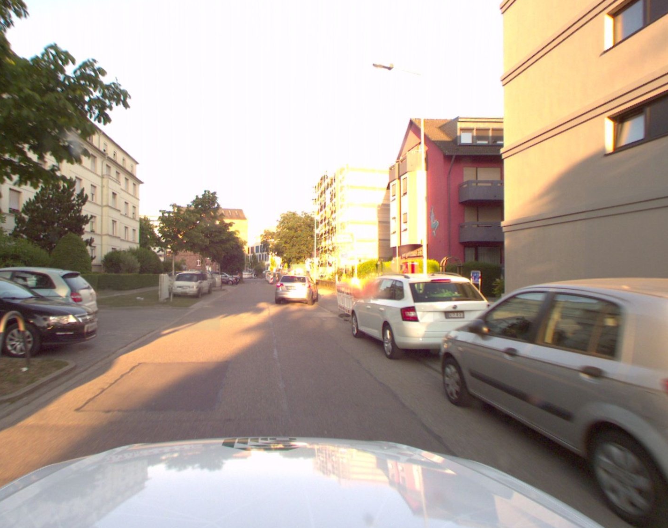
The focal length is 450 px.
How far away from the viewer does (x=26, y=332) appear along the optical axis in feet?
21.9

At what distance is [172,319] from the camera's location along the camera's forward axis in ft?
44.8

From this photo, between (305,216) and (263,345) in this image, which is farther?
(305,216)

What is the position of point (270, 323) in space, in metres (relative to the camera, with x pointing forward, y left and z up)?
(12.61, 1.89, -1.64)

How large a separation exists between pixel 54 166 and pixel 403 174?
3246cm

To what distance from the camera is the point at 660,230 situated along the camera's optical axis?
42.6 ft

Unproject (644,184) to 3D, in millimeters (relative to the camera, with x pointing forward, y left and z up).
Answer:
(13163, -7626, 1983)

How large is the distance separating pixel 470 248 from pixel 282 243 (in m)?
33.8

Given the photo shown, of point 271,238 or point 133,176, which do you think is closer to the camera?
point 133,176

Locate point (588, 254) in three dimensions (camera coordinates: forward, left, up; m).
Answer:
(15.09, -7.29, 0.26)

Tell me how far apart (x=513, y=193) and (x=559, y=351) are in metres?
16.3

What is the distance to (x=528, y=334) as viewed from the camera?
4242mm

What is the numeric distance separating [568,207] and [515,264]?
3.55 meters

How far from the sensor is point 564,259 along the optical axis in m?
16.1

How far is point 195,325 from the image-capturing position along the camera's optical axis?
1215cm

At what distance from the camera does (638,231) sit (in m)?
13.6

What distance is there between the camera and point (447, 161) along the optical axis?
33.7 metres

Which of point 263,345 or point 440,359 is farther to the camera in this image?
point 263,345

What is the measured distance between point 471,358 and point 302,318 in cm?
973

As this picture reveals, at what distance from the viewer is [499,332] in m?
4.80

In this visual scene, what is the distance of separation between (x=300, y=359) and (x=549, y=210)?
12.4m

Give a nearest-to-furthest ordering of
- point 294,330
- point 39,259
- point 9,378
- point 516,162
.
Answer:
point 9,378 → point 294,330 → point 516,162 → point 39,259

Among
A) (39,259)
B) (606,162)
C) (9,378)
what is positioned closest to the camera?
(9,378)
